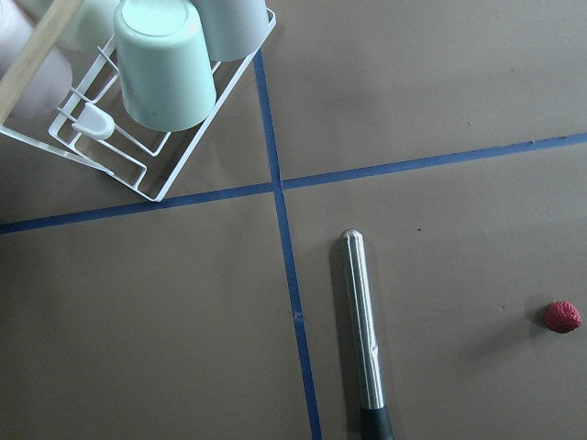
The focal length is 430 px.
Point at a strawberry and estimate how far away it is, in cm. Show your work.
Location: (563, 315)
Endpoints: (555, 301), (565, 332)
Span in pixels = sqrt((565 - 555)**2 + (332 - 301)**2) = 33 px
Physical span ~ 3.0 cm
Depth = focal length * physical span / span in pixels = 430 * 3.0 / 33 = 39.1 cm
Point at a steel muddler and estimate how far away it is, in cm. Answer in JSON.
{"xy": [363, 321], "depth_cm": 40.9}
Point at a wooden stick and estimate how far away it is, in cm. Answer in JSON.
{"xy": [37, 49], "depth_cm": 27.5}
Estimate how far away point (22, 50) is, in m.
0.271
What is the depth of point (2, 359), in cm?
42.6
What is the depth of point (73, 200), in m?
0.433
